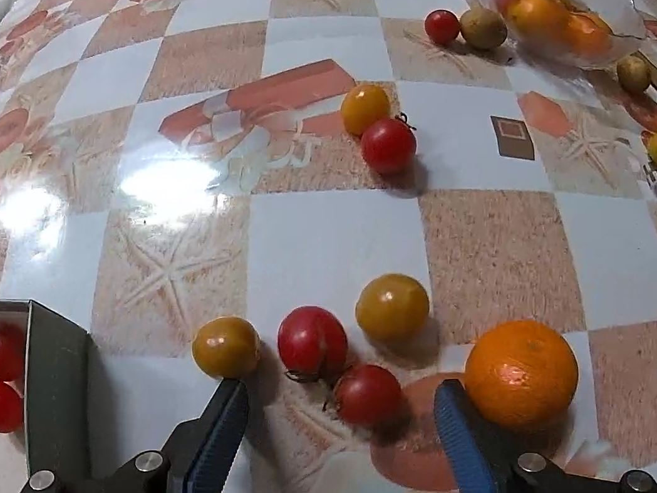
The distance of the red cherry tomato at [369, 394] from the large orange at [522, 374] is about 4.4 cm.
The estimated depth of the dark-walled box from the camera is 10.5 cm.
A grasp on the red cherry tomato requires a jaw opening of about 2.0 cm.
The range from the camera to the large orange is 9.8 cm.
